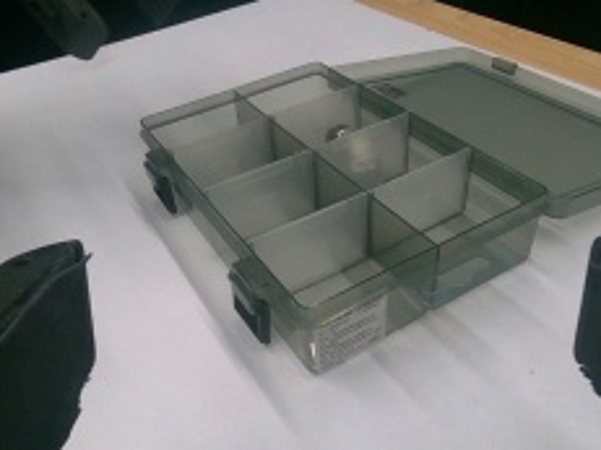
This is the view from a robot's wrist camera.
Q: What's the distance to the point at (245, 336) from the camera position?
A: Around 25.6 cm.
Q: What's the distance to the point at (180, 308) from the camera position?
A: Around 27.3 cm.
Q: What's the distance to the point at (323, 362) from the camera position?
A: Around 23.2 cm.
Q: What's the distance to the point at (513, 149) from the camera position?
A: Around 34.5 cm.
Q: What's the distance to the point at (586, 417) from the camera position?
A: Around 21.4 cm.
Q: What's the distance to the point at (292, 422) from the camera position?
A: Around 22.0 cm.
